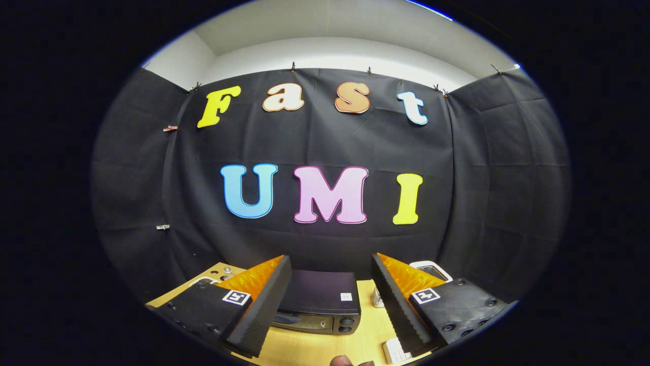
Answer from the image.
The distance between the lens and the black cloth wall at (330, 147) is 80.2cm.
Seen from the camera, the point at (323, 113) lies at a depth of 80.9cm.
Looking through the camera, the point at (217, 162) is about 79.2cm away.
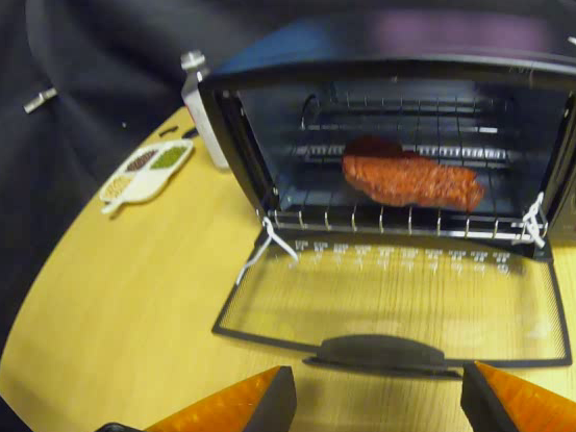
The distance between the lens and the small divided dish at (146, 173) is 53.7cm.
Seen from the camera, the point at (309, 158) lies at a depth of 37.2cm.
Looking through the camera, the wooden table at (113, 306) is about 37.1cm away.
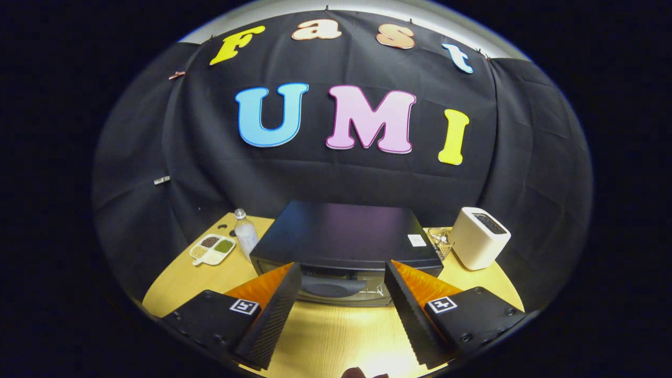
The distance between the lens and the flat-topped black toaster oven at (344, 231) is 31.1cm.
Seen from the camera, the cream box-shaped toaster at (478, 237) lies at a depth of 37.0cm.
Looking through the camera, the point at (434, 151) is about 66.0cm away.
